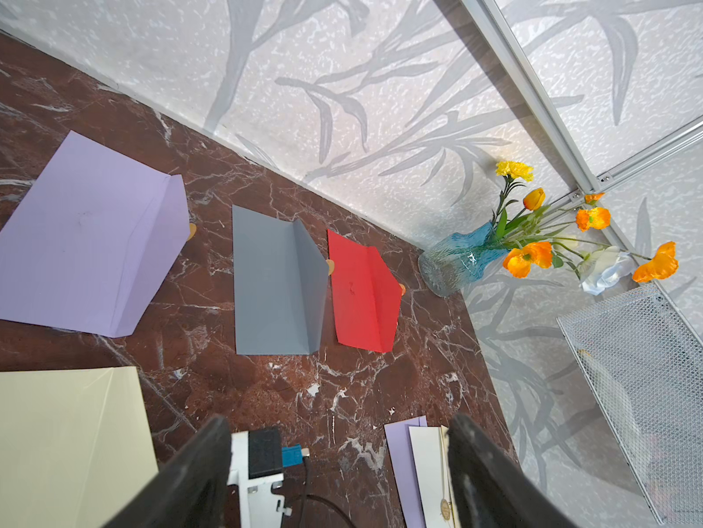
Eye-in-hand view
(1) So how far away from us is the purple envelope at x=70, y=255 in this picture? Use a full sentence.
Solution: Relative to the camera, the purple envelope at x=70, y=255 sits at a depth of 11.1 in.
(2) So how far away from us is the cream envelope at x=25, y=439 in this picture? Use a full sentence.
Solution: Relative to the camera, the cream envelope at x=25, y=439 sits at a depth of 8.4 in.
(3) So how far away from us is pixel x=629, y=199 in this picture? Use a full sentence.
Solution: Relative to the camera, pixel x=629, y=199 sits at a depth of 29.1 in.
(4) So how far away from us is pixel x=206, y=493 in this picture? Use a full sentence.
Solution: Relative to the camera, pixel x=206, y=493 sits at a depth of 3.1 in.
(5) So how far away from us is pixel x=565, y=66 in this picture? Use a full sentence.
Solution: Relative to the camera, pixel x=565, y=66 sits at a depth of 21.2 in.
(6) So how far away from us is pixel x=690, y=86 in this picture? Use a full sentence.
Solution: Relative to the camera, pixel x=690, y=86 sits at a depth of 24.0 in.
